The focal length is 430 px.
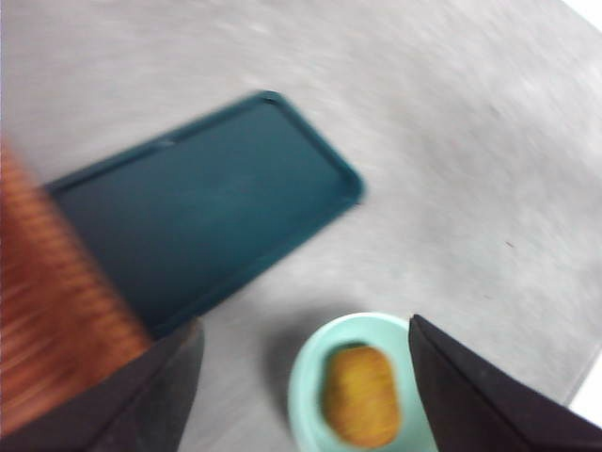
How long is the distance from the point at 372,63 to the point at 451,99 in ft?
0.362

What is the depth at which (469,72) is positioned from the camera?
583mm

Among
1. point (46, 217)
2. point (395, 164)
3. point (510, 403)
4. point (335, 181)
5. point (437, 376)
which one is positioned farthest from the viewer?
point (395, 164)

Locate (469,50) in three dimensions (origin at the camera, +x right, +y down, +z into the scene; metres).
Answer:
(0.229, -0.250, 0.610)

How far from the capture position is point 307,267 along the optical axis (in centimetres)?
38.2

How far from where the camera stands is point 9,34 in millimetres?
422

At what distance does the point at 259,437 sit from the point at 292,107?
12.63 inches

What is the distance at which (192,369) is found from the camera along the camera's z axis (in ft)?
0.363

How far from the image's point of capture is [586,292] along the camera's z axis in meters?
0.449

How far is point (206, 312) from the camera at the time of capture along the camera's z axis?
34.1 centimetres

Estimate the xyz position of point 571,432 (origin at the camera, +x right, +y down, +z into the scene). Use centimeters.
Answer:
(4.2, 3.3, 6.9)

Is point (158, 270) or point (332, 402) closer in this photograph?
point (332, 402)

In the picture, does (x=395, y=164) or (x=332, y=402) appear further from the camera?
(x=395, y=164)

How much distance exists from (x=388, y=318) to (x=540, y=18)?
2.107 ft

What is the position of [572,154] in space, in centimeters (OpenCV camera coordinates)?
(34.0, -9.2, 55.3)

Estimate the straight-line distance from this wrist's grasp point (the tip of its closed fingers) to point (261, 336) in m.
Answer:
0.231

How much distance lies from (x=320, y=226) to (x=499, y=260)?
193 millimetres

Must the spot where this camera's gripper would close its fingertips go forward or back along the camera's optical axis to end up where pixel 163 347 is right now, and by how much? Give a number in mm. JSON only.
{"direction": "back", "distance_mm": 21}

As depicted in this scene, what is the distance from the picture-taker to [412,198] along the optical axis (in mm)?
452

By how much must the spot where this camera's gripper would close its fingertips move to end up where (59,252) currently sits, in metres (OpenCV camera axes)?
(-0.159, -0.013, 0.149)

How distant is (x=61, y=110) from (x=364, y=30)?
1.253ft

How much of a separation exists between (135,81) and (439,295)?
36.6cm

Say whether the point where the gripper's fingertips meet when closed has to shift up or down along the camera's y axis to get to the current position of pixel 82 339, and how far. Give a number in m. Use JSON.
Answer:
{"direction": "down", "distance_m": 0.043}

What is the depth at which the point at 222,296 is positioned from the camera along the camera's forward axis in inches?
13.65

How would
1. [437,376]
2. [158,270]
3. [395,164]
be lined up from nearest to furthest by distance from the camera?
[437,376] < [158,270] < [395,164]

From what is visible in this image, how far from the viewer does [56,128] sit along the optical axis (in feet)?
1.264

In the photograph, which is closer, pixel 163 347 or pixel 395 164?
pixel 163 347
